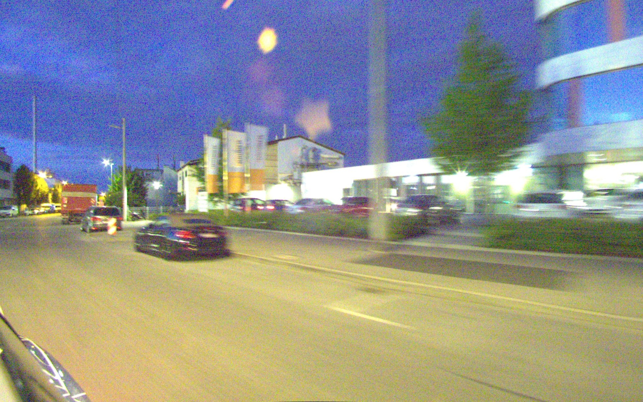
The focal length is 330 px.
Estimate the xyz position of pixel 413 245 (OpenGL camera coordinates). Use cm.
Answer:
(327, -151, -1132)

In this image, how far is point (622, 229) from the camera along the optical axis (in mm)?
8390

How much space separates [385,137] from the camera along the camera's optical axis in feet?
33.1

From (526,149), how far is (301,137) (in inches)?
1814

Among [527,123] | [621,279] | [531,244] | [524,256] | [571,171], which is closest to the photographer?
[621,279]

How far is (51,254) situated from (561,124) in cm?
2380

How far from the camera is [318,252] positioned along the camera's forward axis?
10691mm

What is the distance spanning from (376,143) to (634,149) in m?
13.7

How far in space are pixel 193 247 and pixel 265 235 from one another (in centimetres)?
654

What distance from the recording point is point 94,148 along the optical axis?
15396 millimetres

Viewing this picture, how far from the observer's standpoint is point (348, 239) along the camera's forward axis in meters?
13.3

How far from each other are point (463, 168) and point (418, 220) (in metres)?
3.49

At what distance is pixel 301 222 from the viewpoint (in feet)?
51.7

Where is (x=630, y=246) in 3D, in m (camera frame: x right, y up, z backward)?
(7.84, -1.13, -8.34)

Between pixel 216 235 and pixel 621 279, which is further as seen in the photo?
pixel 216 235

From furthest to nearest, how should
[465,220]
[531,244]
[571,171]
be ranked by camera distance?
[571,171]
[465,220]
[531,244]

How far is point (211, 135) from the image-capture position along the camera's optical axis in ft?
97.6

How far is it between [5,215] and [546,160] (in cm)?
7022

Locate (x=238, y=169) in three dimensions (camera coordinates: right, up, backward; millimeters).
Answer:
(-5355, 2028, -22827)

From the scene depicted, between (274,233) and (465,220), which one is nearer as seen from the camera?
(274,233)

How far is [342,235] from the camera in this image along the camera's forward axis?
14.0m

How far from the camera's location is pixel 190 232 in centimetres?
964

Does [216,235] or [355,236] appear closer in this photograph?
[216,235]
